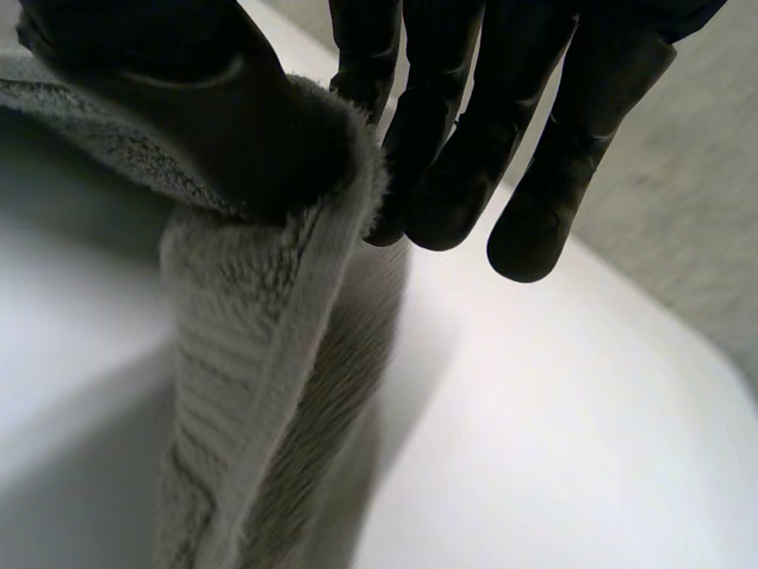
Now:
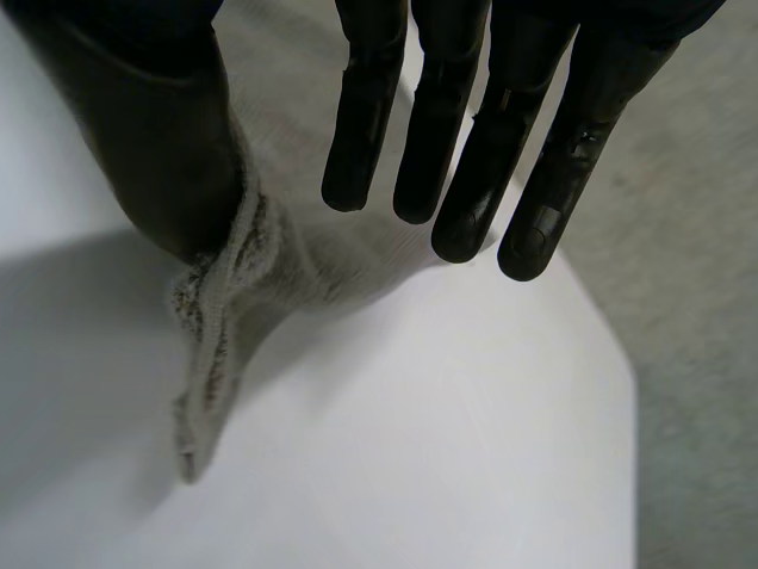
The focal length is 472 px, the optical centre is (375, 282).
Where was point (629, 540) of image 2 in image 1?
out of view
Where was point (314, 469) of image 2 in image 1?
[477, 546]
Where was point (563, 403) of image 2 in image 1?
[681, 413]
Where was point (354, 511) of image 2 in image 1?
out of view
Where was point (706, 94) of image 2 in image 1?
[695, 76]
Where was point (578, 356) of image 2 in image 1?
[671, 360]
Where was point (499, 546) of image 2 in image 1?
out of view
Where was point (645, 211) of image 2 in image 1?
[678, 200]
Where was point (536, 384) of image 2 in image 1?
[647, 399]
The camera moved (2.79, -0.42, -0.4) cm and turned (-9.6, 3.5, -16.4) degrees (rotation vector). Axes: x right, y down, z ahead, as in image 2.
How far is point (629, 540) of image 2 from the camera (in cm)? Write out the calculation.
Same point in image 1: out of view, so can't triangulate
Estimated depth ≈ 39.8 cm
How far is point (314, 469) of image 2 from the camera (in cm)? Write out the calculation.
Same point in image 1: (477, 546)
Lens distortion: small
Corrected for the turn = (477, 546) rotated by (9.6, -3.5, 16.4) degrees = (380, 462)
Shift in x = 380 - 314 = 66 px
Pixels from centre = 380 - 375 = 5 px
Depth = (focal length · move right - pixels from centre · move ahead) / shift = (472 · 2.79 - 5 · (-0.4)) / 66 = (1316.88 - (-2)) / 66 = 1318.88 / 66 = 20.0 cm
